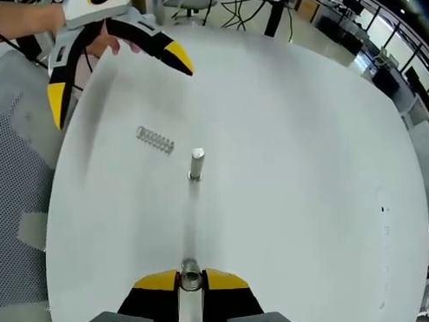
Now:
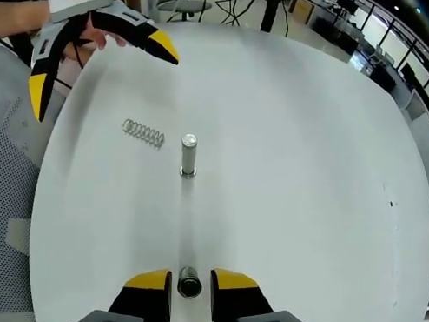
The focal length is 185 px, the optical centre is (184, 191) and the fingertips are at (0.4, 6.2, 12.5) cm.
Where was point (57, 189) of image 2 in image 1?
[73, 190]
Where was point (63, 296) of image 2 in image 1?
[75, 288]
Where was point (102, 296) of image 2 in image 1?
[112, 288]
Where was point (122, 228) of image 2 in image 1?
[133, 228]
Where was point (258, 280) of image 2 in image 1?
[248, 281]
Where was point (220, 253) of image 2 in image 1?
[220, 252]
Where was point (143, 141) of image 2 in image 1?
[154, 147]
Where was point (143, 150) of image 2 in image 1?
[154, 156]
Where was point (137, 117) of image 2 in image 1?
[149, 124]
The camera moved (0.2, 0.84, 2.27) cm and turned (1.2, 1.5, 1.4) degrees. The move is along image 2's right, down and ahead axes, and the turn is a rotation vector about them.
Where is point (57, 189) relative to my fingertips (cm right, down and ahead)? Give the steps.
In image 1: (73, 190)
Lens distortion: too large to triangulate
Depth ≈ 18.1 cm
Right of the camera ≈ -15.0 cm
Down from the camera ≈ -0.3 cm
From the fingertips = (right, down, depth) - fingertips = (-15.0, -0.3, 18.1) - (0.4, 6.2, 12.5) = (-15.4, -6.5, 5.6) cm
Would closing now pinch that exact spot? no
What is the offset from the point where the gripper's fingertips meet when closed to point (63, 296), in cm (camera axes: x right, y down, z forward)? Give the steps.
In image 1: (75, 288)
Lens distortion: too large to triangulate
Depth ≈ 14.3 cm
Right of the camera ≈ -13.1 cm
Down from the camera ≈ 11.3 cm
From the fingertips = (right, down, depth) - fingertips = (-13.1, 11.3, 14.3) - (0.4, 6.2, 12.5) = (-13.5, 5.1, 1.8) cm
Would closing now pinch that exact spot? no
